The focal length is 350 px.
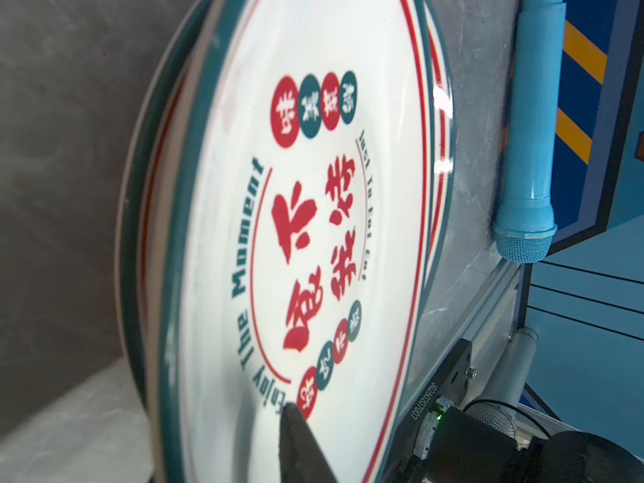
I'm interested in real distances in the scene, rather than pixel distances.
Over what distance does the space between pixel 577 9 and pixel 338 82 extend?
16.92 inches

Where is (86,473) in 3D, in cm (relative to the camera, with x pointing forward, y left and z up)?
(10.1, 7.5, -6.9)

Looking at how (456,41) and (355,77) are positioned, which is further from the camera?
(456,41)

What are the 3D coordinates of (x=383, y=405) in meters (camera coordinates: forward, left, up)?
(0.211, -0.031, -0.084)

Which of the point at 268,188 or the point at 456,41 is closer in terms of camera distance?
the point at 268,188

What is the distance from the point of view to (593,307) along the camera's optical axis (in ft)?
1.814

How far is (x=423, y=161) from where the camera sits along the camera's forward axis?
210mm

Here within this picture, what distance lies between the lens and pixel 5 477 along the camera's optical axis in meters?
0.082

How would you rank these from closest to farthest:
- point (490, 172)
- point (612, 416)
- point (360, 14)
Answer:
point (360, 14), point (490, 172), point (612, 416)

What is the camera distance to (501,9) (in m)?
0.311

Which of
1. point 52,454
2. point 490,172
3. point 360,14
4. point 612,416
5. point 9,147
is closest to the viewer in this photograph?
point 9,147

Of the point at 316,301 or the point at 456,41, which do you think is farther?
the point at 456,41

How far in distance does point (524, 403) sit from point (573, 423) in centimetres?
5.9

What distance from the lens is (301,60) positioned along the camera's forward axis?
0.360ft

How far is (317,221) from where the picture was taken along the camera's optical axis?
14.1cm

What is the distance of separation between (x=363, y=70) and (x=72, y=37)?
0.108 m

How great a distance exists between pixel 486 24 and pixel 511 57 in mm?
75

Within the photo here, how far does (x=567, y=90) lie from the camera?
1.527ft

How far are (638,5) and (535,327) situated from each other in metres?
0.385

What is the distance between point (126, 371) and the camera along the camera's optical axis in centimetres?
10.5

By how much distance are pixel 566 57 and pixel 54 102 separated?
52.6 cm

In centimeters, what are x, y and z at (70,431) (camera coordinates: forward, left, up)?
(9.4, 7.5, -5.4)

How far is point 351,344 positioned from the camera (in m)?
0.182
